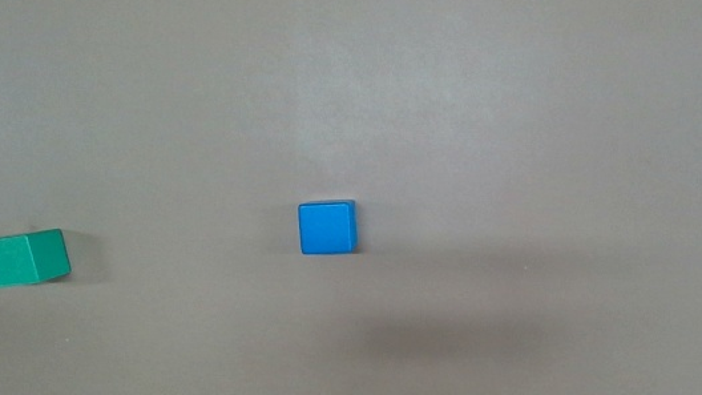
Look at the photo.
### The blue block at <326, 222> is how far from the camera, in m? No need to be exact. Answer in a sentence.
Measured from the camera, the blue block at <326, 222> is 0.51 m away.

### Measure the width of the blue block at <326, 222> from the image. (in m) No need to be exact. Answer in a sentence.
The real-world width of the blue block at <326, 222> is close to 0.06 m.

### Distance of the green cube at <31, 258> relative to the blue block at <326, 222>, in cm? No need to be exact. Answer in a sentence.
The estimated distance from the green cube at <31, 258> to the blue block at <326, 222> is 30 cm.

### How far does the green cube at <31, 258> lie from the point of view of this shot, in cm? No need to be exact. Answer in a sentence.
In camera coordinates, the green cube at <31, 258> has a depth of 51 cm.

